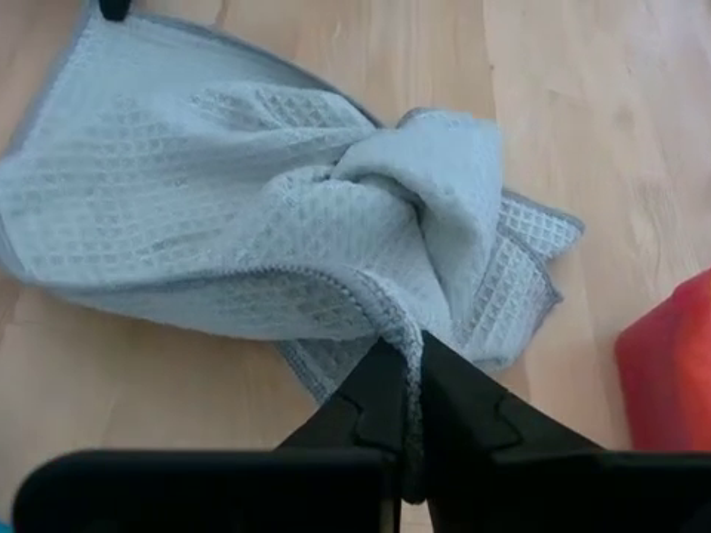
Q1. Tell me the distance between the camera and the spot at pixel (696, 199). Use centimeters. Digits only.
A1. 34.6

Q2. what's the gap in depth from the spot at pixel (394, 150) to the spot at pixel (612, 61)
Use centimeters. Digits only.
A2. 20.4

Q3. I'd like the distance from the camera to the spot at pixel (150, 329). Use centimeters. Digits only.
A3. 20.2

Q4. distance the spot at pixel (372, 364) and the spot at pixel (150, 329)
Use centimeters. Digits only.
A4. 14.8

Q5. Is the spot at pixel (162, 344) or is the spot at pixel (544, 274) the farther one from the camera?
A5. spot at pixel (544, 274)

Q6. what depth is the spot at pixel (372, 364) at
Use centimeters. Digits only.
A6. 8.5

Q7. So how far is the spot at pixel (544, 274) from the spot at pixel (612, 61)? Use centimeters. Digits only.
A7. 26.3

